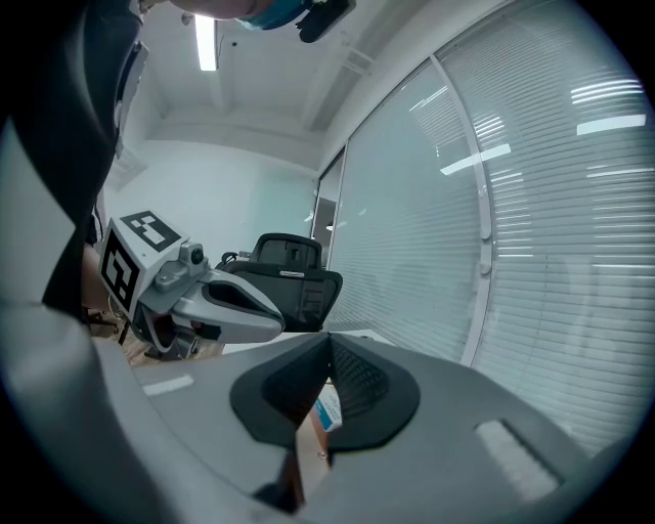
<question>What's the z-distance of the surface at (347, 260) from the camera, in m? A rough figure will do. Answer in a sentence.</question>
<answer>In this image, the depth of the surface at (347, 260) is roughly 1.09 metres.</answer>
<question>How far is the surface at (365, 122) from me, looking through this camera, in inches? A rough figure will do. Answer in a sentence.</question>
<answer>Along the camera's viewing axis, the surface at (365, 122) is 45 inches out.</answer>
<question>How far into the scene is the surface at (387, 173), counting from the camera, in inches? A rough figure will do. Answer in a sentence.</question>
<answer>From where the picture was taken, the surface at (387, 173) is about 33 inches away.</answer>
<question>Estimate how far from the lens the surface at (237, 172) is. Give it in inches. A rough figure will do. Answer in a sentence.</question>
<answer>In this image, the depth of the surface at (237, 172) is roughly 70 inches.</answer>
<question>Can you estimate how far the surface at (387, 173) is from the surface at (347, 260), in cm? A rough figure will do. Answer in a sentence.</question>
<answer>The actual distance between the surface at (347, 260) and the surface at (387, 173) is close to 63 centimetres.</answer>
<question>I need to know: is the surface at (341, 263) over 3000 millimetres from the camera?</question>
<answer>No</answer>
